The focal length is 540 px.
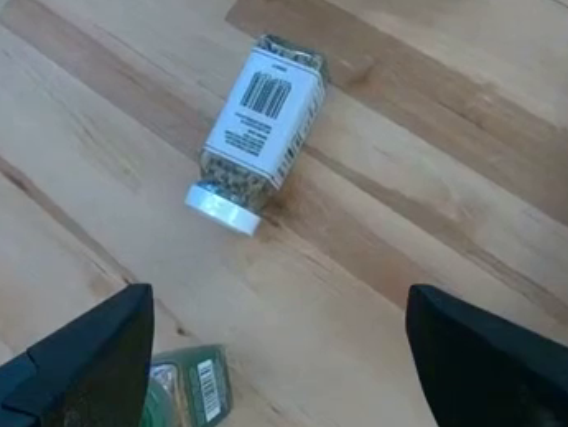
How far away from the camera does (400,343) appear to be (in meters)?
0.308

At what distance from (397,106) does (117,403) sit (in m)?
0.277

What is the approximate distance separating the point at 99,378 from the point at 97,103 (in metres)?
0.320

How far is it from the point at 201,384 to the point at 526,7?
0.915 ft

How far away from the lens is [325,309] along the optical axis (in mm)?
317

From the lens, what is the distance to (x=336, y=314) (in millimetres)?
315

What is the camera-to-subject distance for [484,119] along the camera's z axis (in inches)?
12.39

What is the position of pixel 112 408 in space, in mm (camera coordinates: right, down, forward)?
(-26, 29, 77)

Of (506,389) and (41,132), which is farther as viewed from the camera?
(41,132)

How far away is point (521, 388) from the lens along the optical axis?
7.4cm

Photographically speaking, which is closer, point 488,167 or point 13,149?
point 488,167

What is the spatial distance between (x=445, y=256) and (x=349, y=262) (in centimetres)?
5.3

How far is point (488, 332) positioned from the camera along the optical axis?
0.278 ft

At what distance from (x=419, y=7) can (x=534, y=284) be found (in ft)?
0.569

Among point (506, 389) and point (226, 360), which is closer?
point (506, 389)

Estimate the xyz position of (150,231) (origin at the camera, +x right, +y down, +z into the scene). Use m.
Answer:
(-0.088, 0.012, 0.340)

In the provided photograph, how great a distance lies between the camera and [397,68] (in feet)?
1.072

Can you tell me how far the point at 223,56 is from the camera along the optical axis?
346 mm

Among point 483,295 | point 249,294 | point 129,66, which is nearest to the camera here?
point 483,295

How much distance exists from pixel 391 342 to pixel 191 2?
25.2 centimetres

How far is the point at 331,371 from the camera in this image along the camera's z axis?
1.024 feet

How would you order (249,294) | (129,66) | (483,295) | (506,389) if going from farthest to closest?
(129,66) → (249,294) → (483,295) → (506,389)

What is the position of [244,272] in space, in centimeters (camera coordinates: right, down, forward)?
(-2.5, 3.7, 32.7)
